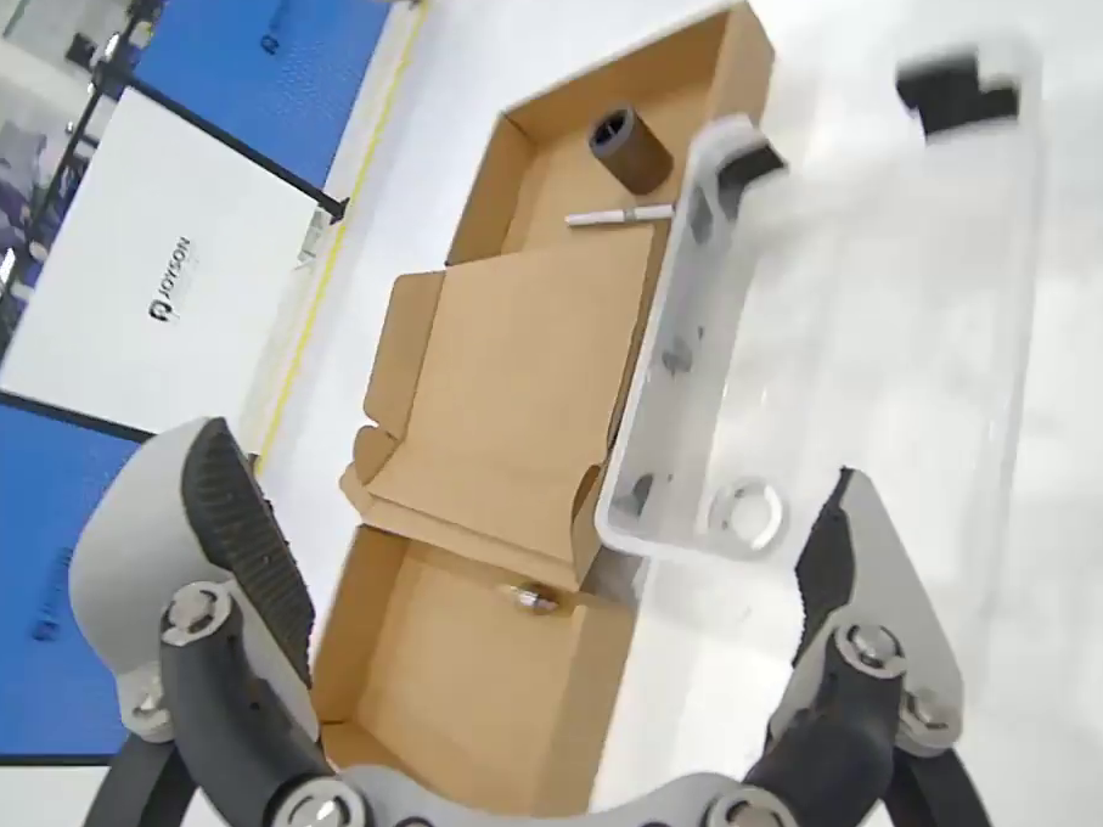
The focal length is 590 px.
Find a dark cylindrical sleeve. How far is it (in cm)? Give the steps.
Position in the image: (630, 148)
Endpoints: (602, 119), (659, 187)
Size in pixels = sqrt((659 - 602)^2 + (187 - 119)^2) = 89 px
Actual size: about 8.2 cm
Distance = focal length * actual size / size in pixels = 590 * 8.2 / 89 = 54.4 cm
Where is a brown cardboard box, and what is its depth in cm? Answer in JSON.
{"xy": [501, 361], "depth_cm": 55.2}
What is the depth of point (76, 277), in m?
2.35
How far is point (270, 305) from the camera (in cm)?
296.0
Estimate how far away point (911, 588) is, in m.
0.09
